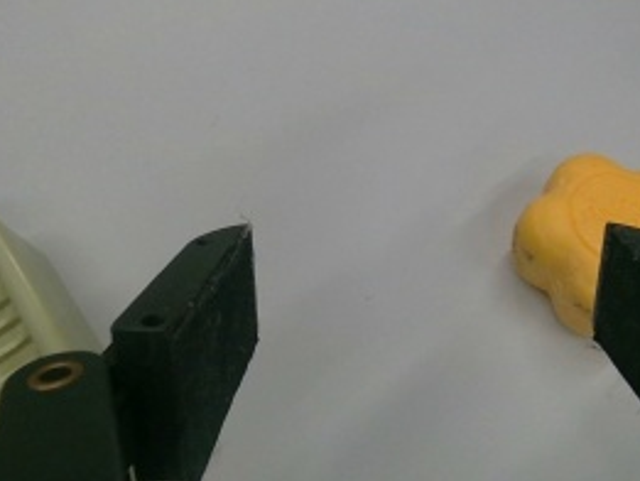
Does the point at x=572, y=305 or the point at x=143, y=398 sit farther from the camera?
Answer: point at x=572, y=305
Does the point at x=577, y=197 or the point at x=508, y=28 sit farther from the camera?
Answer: point at x=508, y=28
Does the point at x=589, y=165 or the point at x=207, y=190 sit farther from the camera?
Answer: point at x=207, y=190
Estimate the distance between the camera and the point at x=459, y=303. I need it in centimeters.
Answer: 19.4
